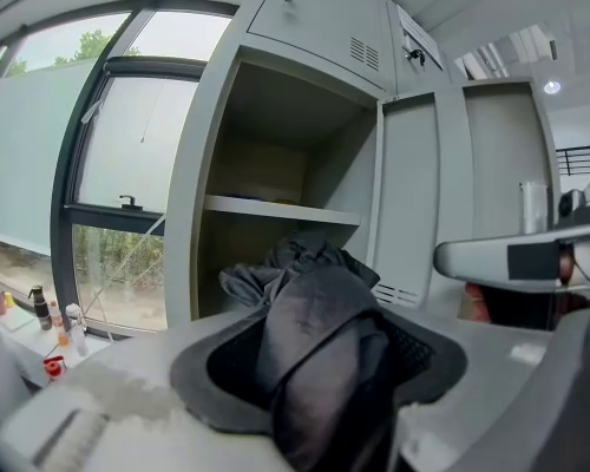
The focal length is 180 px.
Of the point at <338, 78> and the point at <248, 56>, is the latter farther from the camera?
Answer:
No
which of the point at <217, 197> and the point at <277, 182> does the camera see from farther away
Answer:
point at <277, 182>
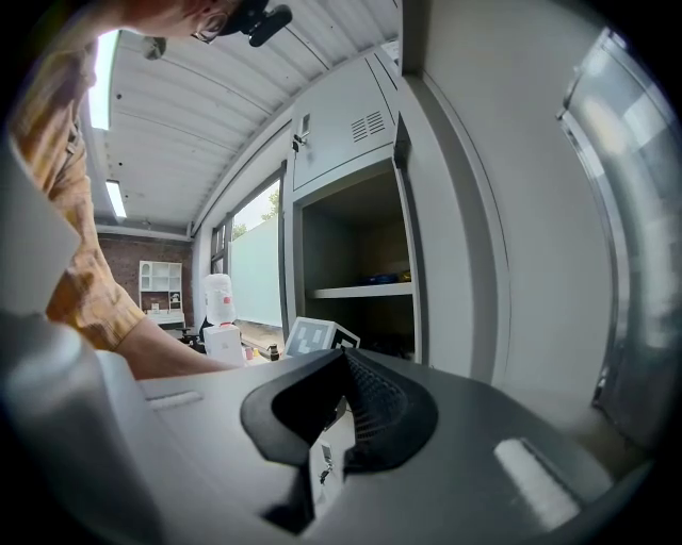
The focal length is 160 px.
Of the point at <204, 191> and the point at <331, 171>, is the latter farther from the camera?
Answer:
No
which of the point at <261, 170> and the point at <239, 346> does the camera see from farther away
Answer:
point at <261, 170>
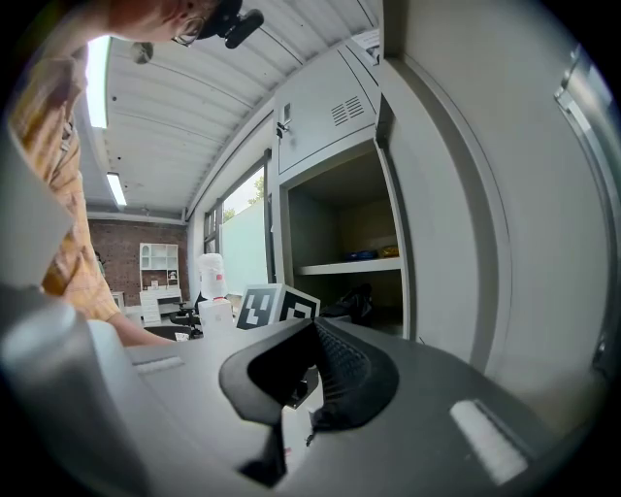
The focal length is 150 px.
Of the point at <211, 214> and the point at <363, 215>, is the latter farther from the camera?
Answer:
No
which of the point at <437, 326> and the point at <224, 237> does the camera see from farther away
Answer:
point at <224, 237>
